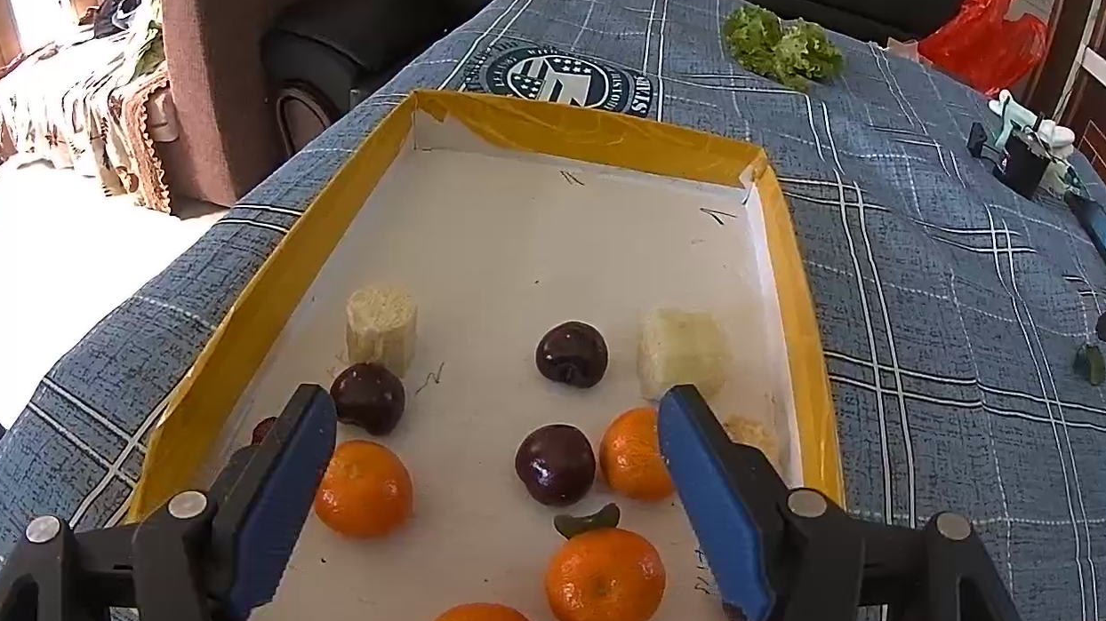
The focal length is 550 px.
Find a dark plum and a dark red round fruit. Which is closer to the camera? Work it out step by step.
Dark plum: pixel (572, 353), depth: about 21.1 cm
Dark red round fruit: pixel (557, 457), depth: about 17.4 cm
Depths: 17.4 < 21.1
Closer to the camera: dark red round fruit
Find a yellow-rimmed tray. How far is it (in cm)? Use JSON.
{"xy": [517, 216], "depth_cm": 30.3}
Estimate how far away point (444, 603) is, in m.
0.152
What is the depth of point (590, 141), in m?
0.331
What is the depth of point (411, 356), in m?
0.220
